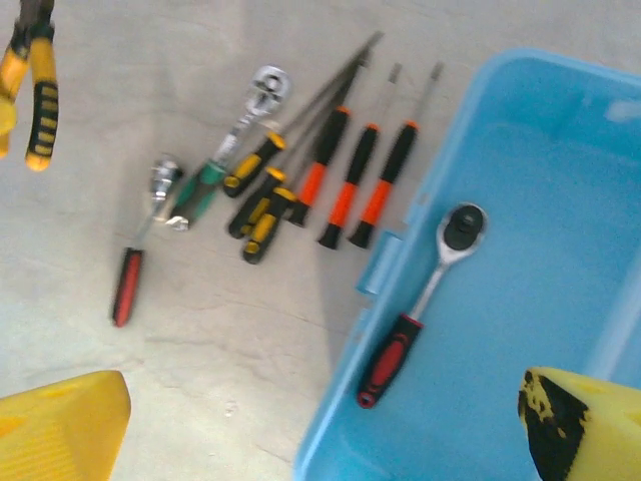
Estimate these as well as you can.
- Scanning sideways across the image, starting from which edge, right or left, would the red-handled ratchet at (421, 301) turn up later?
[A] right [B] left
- B
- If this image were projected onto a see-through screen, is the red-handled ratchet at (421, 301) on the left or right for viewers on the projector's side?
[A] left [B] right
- B
